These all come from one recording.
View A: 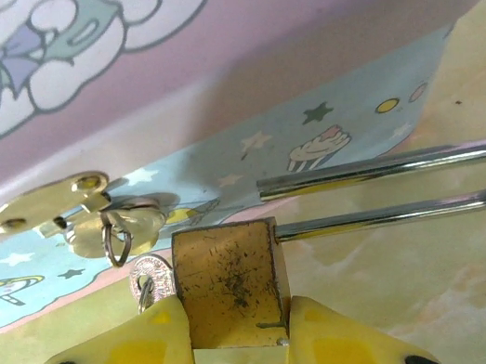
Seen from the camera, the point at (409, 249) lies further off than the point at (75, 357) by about 3.9 centimetres.
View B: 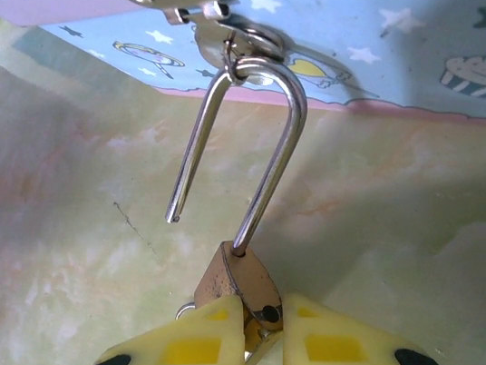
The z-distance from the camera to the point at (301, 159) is 11.4 centimetres.
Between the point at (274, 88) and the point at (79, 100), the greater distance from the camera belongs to the point at (79, 100).
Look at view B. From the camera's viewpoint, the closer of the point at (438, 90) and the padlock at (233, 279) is the point at (438, 90).
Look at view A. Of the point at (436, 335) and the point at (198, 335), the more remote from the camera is the point at (436, 335).
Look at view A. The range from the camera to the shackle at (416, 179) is 11.0 centimetres.
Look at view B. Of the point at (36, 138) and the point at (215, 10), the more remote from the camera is the point at (36, 138).
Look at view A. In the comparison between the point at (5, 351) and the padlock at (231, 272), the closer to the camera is the padlock at (231, 272).
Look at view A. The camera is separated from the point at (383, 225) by 10.5 centimetres.
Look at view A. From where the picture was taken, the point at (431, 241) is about 10.3 centimetres away.
